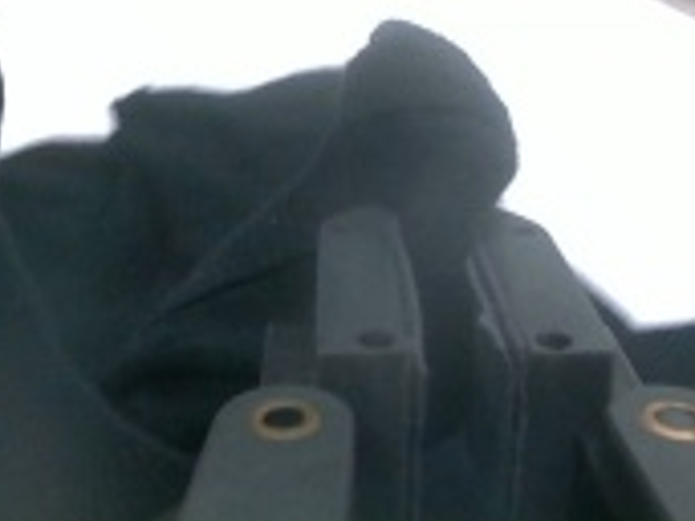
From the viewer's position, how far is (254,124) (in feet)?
1.027

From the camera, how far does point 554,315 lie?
3.29 inches

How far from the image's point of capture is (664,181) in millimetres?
338

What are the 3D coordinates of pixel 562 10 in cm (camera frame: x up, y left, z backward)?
(13.8, -11.9, -47.9)

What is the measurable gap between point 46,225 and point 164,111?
66 mm

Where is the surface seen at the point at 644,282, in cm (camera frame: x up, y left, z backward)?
(-0.7, -9.9, -29.4)

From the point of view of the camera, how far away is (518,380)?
80 millimetres

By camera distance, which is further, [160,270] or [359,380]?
[160,270]

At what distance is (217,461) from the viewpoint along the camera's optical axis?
0.064 metres

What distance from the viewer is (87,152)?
0.975 ft

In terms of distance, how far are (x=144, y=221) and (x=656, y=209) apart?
0.604 ft

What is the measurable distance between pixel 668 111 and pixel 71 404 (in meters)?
0.316

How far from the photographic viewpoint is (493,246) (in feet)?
0.324

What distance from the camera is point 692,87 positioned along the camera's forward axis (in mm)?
398

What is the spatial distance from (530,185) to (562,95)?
7.1 centimetres

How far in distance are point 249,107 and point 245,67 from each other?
0.143 feet

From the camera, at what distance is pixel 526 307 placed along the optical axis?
0.281 feet

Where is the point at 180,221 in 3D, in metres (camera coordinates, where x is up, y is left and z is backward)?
(0.012, 0.051, -0.272)

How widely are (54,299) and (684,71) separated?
305 mm
